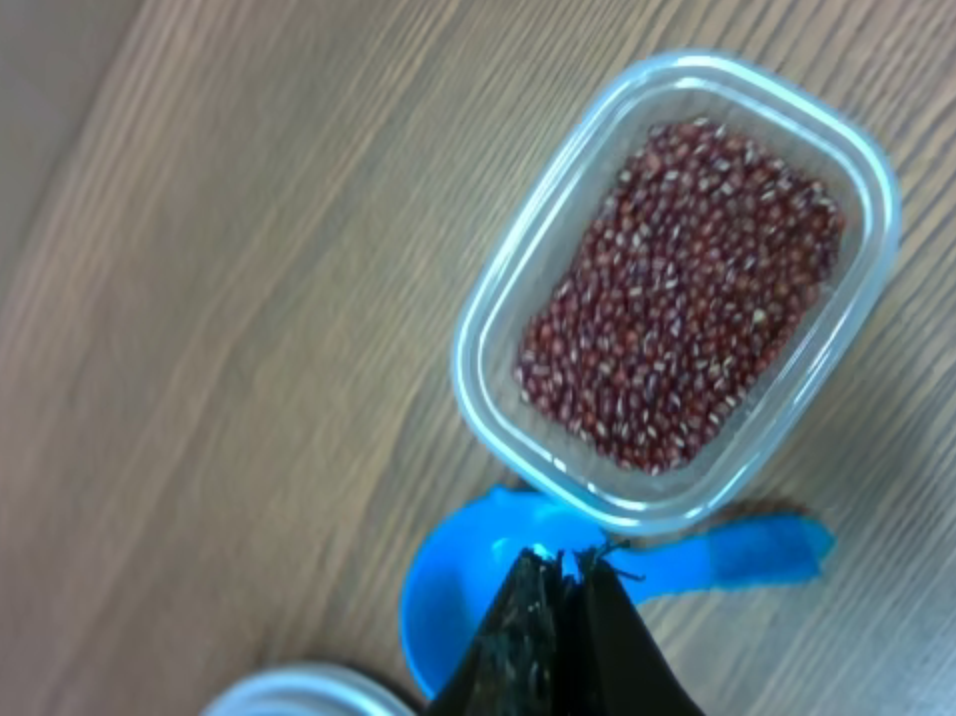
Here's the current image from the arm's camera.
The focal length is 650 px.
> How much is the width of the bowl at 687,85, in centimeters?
Roughly 11.8 cm
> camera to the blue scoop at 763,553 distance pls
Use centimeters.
Roughly 27.8 cm
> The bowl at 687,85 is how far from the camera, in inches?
Roughly 8.8 in
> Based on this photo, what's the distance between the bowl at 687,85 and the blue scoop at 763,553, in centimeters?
Roughly 19.2 cm
